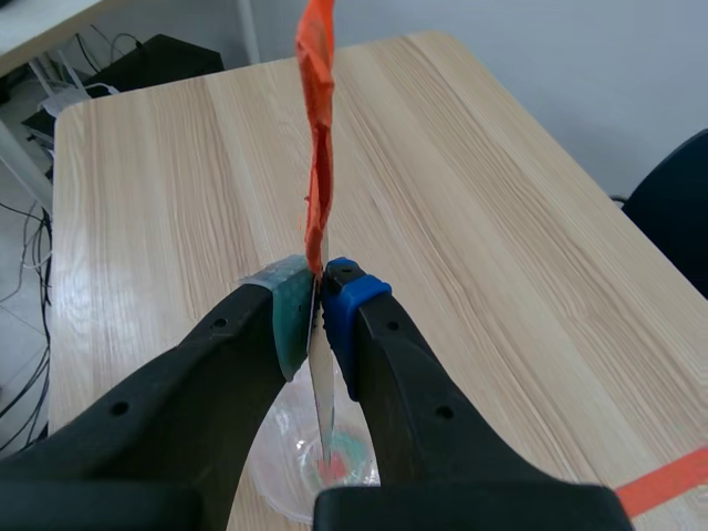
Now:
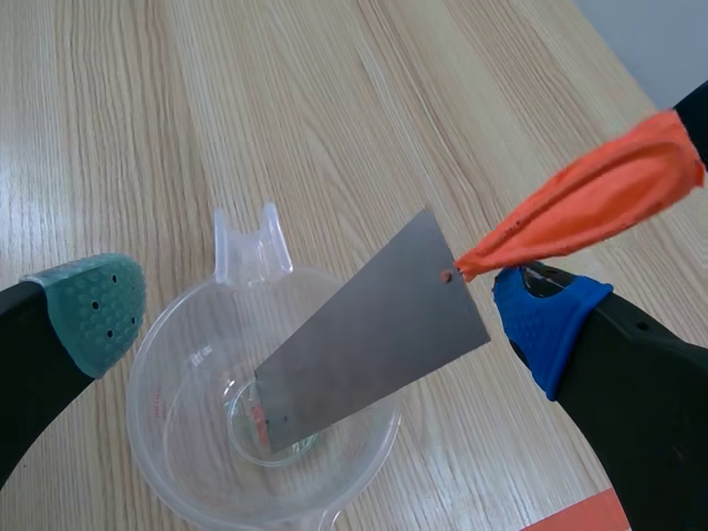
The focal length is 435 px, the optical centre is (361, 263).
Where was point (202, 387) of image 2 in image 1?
[282, 448]
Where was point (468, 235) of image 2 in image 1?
[460, 324]
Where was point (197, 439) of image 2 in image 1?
[281, 483]
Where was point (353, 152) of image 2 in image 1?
[372, 270]
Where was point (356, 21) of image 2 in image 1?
[368, 169]
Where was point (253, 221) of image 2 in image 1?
hidden
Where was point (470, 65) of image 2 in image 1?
[455, 189]
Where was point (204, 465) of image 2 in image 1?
[287, 500]
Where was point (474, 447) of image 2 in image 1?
hidden
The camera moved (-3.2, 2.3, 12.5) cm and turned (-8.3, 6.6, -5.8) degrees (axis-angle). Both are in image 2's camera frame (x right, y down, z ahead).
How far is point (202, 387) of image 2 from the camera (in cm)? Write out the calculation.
In image 1: (282, 448)
Lens distortion: small
With the camera's turn undone = (282, 448) rotated by (8.3, -6.6, 5.8) degrees = (219, 371)
Shift in x = 219 - 202 = 17 px
Pixels from centre = 219 - 361 = -142 px
Depth = (focal length * move right - pixels from centre * move ahead) / shift = (435 * (-3.2) - (-142) * 12.5) / 17 = (-1392 - (-1775)) / 17 = 383 / 17 = 22.5 cm
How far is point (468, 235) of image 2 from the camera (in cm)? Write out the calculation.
In image 1: (460, 324)
Lens distortion: small
With the camera's turn undone = (460, 324) rotated by (8.3, -6.6, 5.8) degrees = (404, 267)
Shift in x = 404 - 468 = -64 px
Pixels from centre = 404 - 361 = 43 px
Depth = (focal length * move right - pixels from centre * move ahead) / shift = (435 * (-3.2) - 43 * 12.5) / (-64) = (-1392 - 537.5) / (-64) = -1929.5 / (-64) = 30.1 cm
